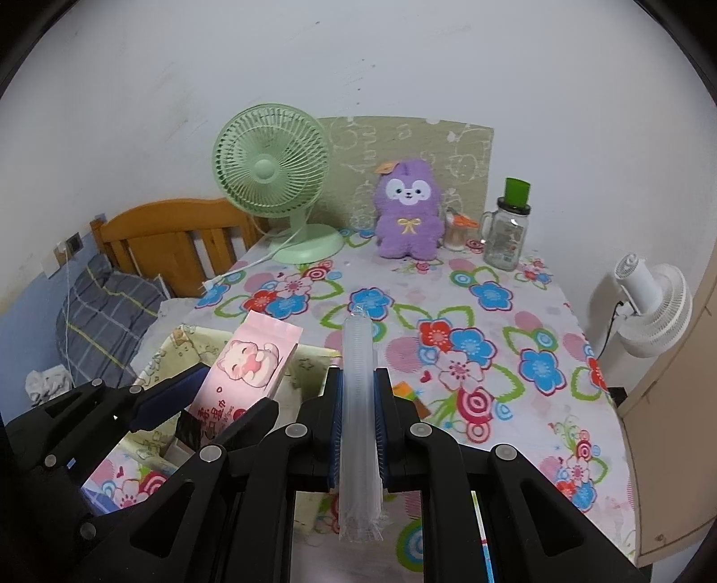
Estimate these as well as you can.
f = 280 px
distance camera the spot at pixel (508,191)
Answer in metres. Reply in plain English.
Seen from the camera, the spot at pixel (508,191) lies at a depth of 0.435 m.

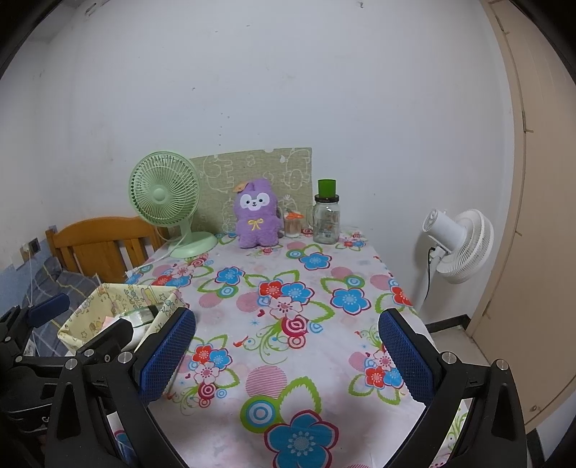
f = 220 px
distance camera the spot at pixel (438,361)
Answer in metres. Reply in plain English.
Seen from the camera, the spot at pixel (438,361) lies at a depth of 0.062 m.

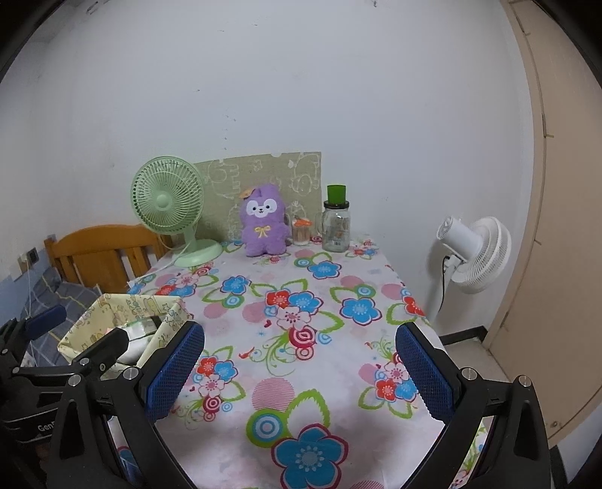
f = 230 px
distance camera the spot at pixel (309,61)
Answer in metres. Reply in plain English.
Seen from the camera, the spot at pixel (309,61) lies at a depth of 0.534 m.

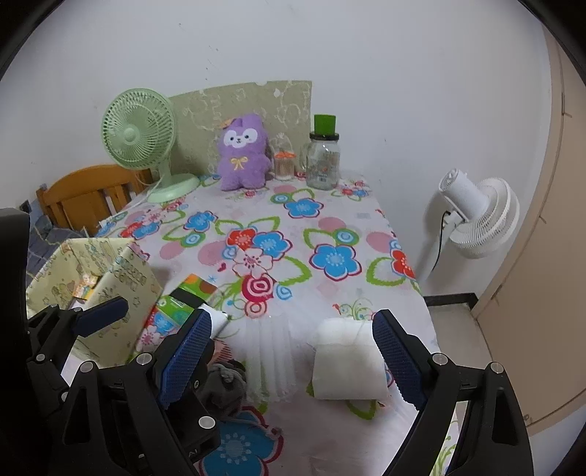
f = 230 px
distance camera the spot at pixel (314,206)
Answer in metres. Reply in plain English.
Seen from the camera, the spot at pixel (314,206) lies at a depth of 0.481 m.

